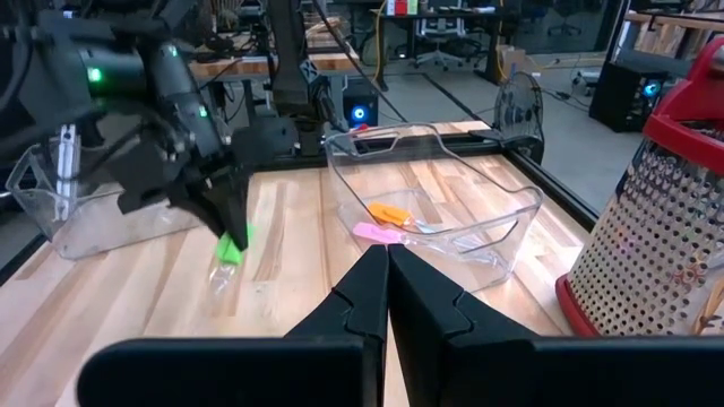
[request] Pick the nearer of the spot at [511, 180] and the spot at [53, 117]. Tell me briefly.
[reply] Going with the spot at [53, 117].
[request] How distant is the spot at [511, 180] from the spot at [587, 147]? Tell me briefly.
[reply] About 261.9 cm.
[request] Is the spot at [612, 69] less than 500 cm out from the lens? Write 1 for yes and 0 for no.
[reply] 1
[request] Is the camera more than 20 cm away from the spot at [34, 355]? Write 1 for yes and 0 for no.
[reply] 1
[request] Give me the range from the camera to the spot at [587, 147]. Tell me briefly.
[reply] The camera is 275.0 cm from the spot at [587, 147].
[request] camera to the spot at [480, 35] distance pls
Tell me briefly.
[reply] Approximately 455.8 cm.
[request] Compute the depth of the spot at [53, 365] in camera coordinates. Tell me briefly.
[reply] 32.6 cm from the camera.
